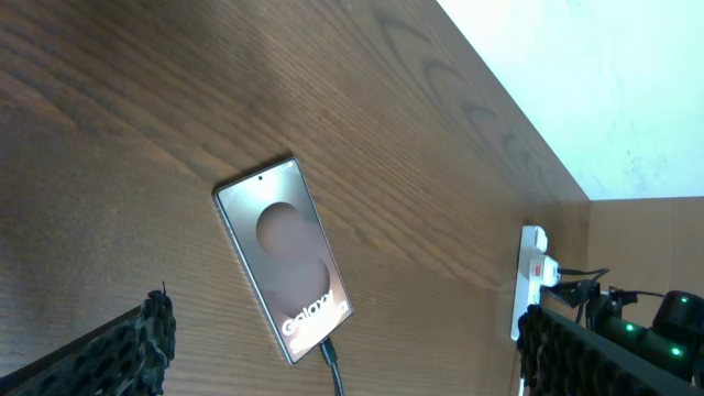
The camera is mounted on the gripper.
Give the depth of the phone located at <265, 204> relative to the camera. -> ~28.5 cm
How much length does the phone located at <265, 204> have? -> ~16.0 cm
